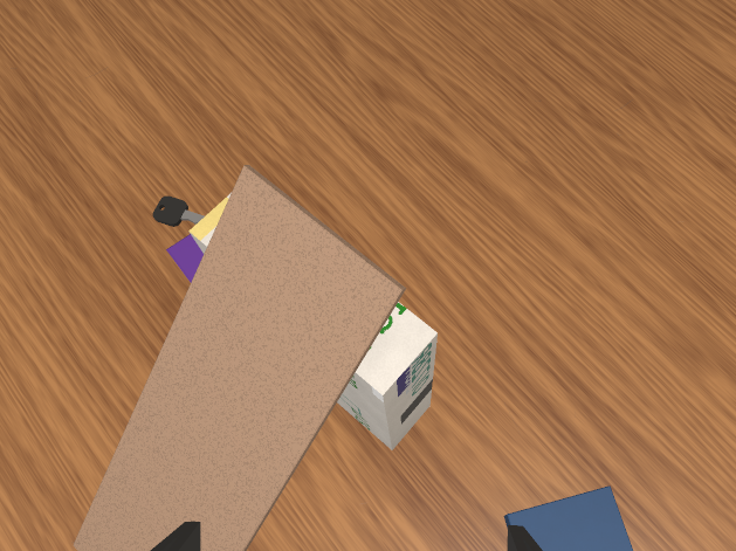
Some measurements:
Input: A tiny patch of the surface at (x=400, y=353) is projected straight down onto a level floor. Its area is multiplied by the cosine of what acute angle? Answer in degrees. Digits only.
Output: 0
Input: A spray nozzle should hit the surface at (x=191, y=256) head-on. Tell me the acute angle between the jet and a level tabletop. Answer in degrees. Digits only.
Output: 90
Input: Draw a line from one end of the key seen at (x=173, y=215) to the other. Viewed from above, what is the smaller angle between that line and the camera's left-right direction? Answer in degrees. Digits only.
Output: 21
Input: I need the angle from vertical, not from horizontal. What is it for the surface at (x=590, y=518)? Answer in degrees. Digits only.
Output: 90
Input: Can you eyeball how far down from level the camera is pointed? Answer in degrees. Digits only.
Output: 66
